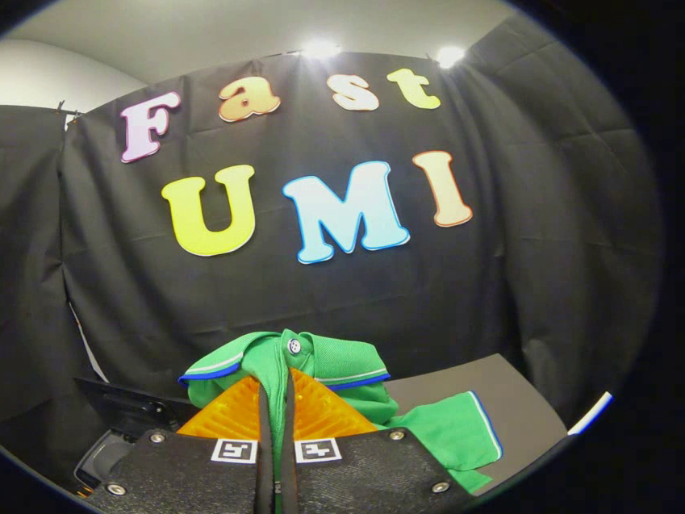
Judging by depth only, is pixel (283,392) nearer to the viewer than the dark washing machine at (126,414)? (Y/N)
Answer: Y
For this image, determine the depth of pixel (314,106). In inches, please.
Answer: I'd say 31.6 in.
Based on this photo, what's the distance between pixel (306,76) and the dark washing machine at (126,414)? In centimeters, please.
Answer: Looks like 130.6 cm.
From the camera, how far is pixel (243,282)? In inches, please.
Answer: Roughly 30.7 in.
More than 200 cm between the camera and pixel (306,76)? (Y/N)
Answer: N
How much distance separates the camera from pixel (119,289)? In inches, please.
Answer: Depth: 25.2 in.
